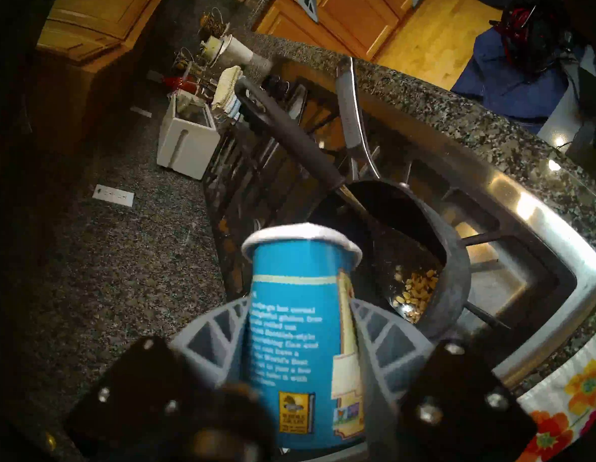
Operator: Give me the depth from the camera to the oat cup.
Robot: 3.4 in
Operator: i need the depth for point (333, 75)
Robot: 18.4 in
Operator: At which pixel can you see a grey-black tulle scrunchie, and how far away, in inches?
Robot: not in frame
